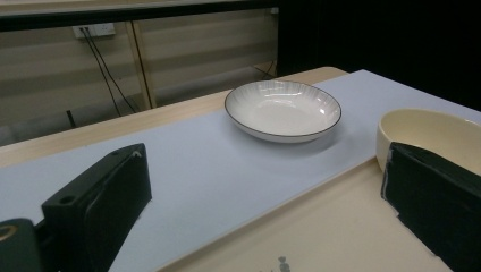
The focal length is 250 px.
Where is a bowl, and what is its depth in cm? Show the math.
Position in the image: (285, 111)
Edges: (227, 111), (340, 111)
Apparent span = 340 - 227 = 113 px
Real span ≈ 17.3 cm
Depth = focal length × real span / apparent span = 250 × 17.3 / 113 = 38.3 cm
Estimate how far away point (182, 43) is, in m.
1.42
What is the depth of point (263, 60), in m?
1.77
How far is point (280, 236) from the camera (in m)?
0.23
